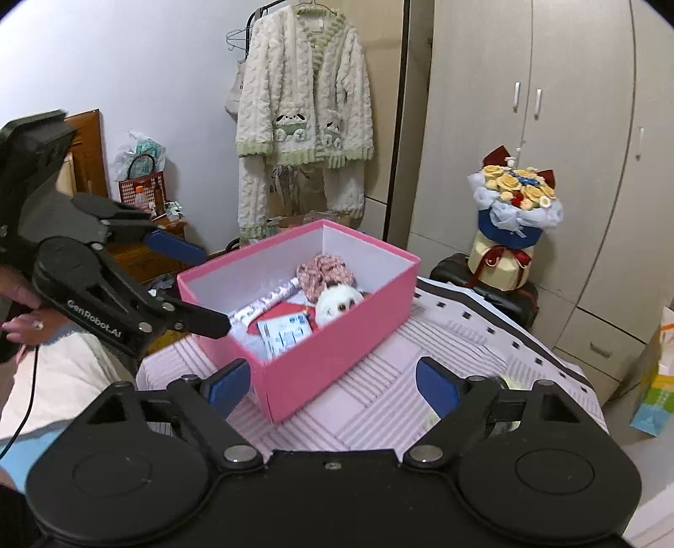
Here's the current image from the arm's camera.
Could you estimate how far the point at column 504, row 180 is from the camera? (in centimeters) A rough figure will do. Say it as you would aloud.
sixty-seven centimetres
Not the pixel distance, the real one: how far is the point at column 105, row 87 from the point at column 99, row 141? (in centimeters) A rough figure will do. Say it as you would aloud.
twenty-six centimetres
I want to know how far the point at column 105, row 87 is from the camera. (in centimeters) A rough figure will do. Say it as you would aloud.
ninety centimetres
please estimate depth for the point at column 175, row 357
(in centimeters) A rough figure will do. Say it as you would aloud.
forty-one centimetres
